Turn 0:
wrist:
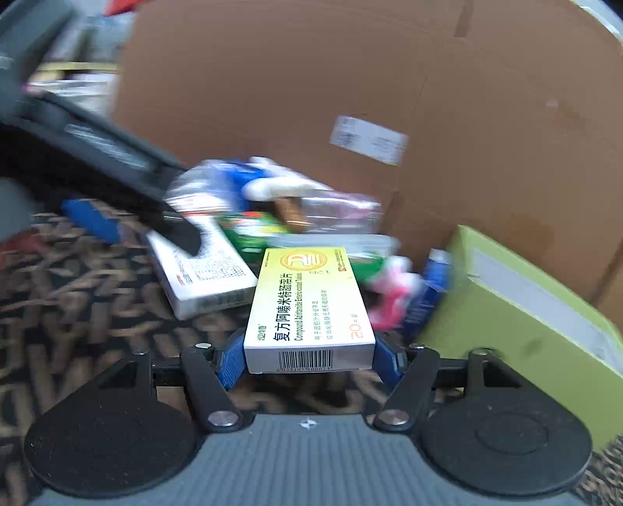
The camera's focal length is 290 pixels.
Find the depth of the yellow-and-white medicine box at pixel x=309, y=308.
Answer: ~136 mm
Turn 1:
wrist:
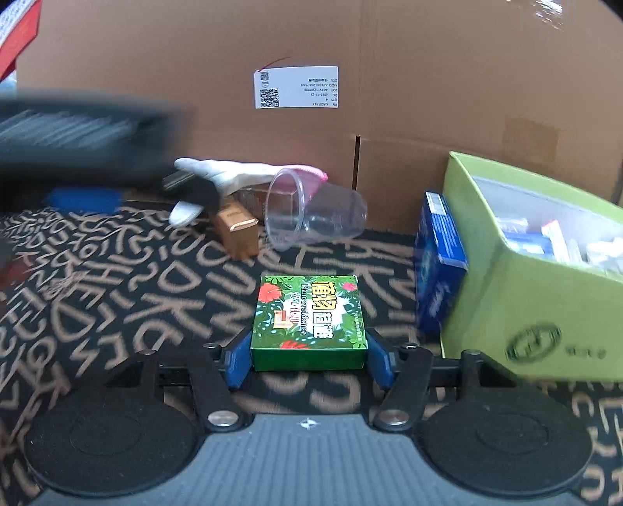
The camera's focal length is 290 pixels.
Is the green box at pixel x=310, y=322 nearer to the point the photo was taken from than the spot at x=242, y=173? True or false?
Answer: true
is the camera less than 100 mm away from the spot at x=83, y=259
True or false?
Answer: false
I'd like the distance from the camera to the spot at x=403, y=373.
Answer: ~78 mm
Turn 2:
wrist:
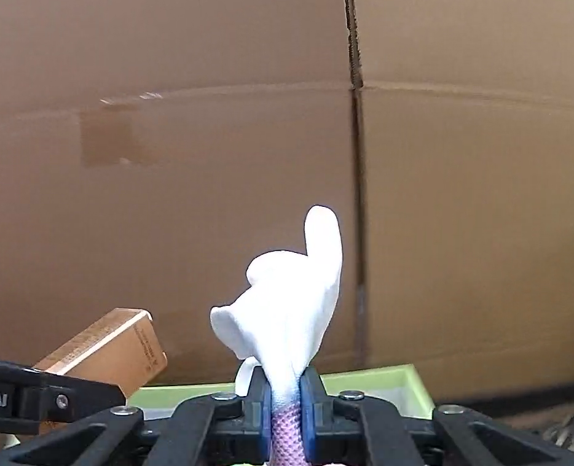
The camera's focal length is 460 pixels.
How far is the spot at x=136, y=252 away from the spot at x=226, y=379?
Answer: ~126 mm
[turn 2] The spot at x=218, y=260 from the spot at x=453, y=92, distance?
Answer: ~227 mm
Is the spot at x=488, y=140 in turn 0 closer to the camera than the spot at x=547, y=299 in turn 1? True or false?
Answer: false
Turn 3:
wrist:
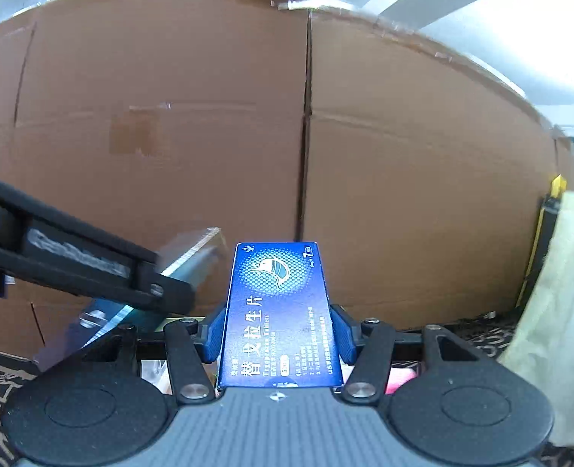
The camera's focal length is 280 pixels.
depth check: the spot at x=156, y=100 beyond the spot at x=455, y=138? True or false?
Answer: false
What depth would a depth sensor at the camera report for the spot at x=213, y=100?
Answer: ~242 mm
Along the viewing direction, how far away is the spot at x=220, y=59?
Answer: ~234 mm
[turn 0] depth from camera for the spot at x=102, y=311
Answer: ~161 mm
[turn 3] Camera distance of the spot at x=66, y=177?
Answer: ~220 mm
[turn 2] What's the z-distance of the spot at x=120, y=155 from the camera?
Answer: ~323 mm
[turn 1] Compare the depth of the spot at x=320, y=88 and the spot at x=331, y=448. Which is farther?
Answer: the spot at x=320, y=88
